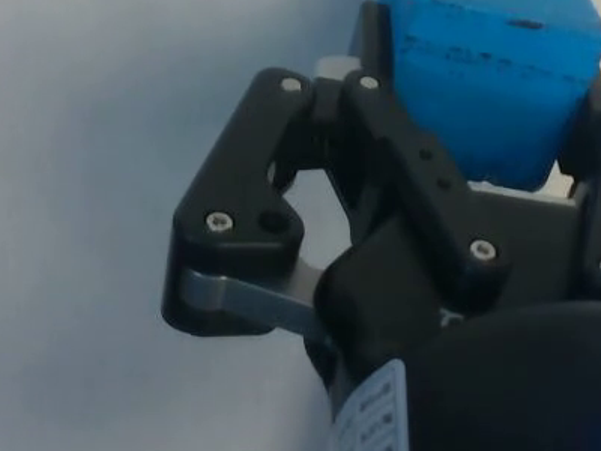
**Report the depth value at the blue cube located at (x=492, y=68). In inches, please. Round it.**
8

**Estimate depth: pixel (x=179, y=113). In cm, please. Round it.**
30

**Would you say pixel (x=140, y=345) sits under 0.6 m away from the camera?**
yes

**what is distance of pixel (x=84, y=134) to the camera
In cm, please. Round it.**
31

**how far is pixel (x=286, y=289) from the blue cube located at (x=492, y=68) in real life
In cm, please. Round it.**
8

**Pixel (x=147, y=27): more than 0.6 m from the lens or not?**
no

